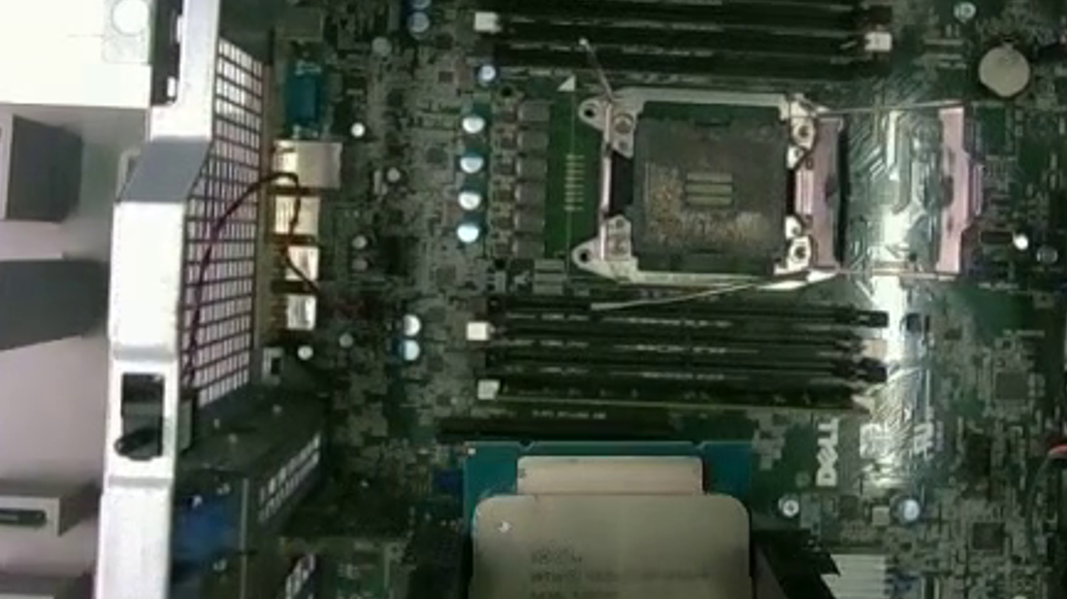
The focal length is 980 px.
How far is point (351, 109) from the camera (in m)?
0.38
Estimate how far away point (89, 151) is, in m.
0.39
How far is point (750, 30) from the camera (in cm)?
38.4
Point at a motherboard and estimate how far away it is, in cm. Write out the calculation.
Position in the image: (622, 195)
Edge pixels: (276, 282), (1052, 321)
Size in pixels = √((1052 − 276)² + (321 − 282)²) = 777 px
Physical size ≈ 30.1 cm
Depth = focal length × physical size ÷ size in pixels = 980 × 30.1 ÷ 777 = 38.0 cm
